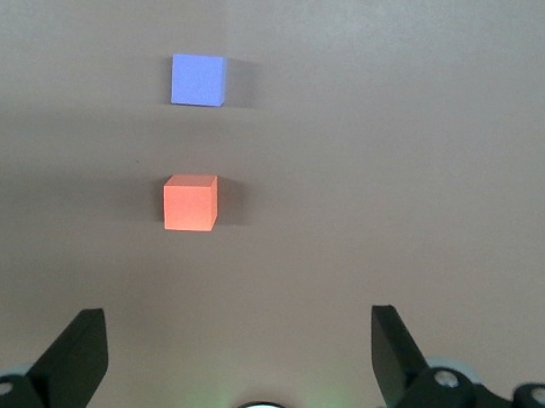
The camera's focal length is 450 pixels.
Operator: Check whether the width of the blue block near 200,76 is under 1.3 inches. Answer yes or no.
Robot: no
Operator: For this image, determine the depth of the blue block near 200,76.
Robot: That's 21.6 inches.
